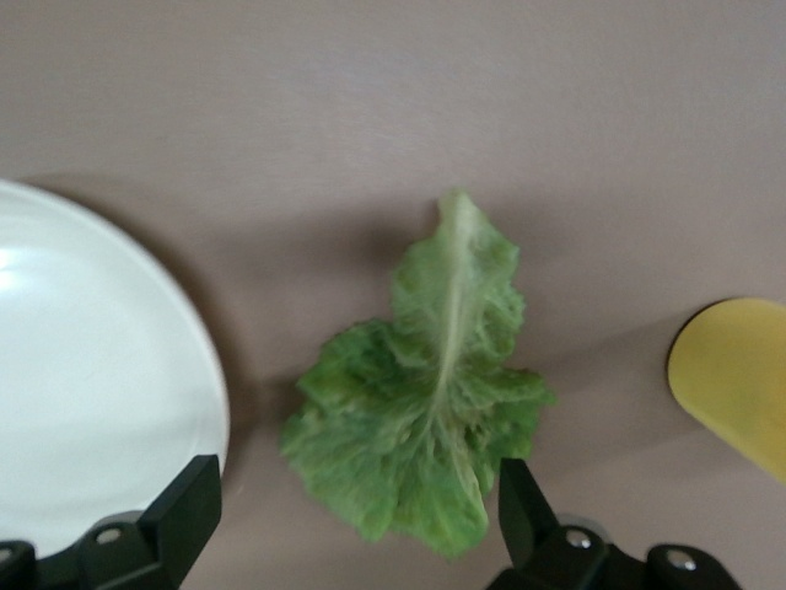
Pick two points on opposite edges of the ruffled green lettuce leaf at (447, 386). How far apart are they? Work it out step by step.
Actual span ~ 14.1 cm
Opposite edges: (341, 516), (521, 297)
Span in the image = sqrt((521 - 341)**2 + (516 - 297)**2) = 283 px
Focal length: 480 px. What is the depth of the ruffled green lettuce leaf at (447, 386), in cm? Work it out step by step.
Distance = focal length * actual span / span in the image = 480 * 14.1 / 283 = 23.9 cm
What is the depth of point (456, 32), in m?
0.195
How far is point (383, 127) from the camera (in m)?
0.203
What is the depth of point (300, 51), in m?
0.196
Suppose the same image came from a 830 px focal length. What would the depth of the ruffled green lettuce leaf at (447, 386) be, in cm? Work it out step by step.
Distance = focal length * actual span / span in the image = 830 * 14.1 / 283 = 41.4 cm
